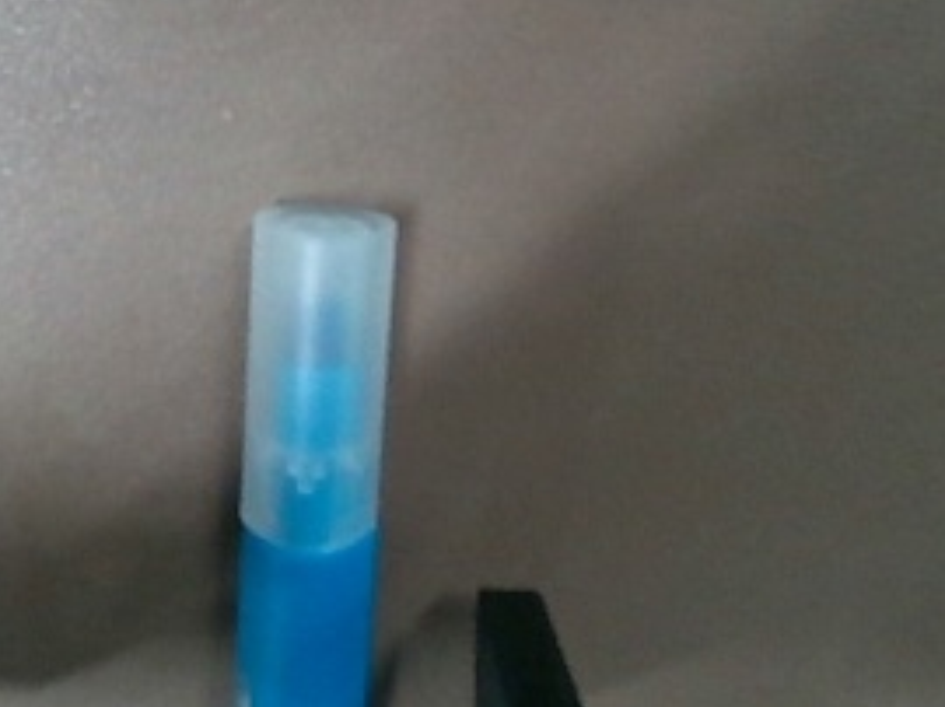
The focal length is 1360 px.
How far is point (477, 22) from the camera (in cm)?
14.9
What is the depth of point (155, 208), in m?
0.154
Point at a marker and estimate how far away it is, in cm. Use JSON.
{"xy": [320, 316], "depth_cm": 14.9}
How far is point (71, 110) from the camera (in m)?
0.153
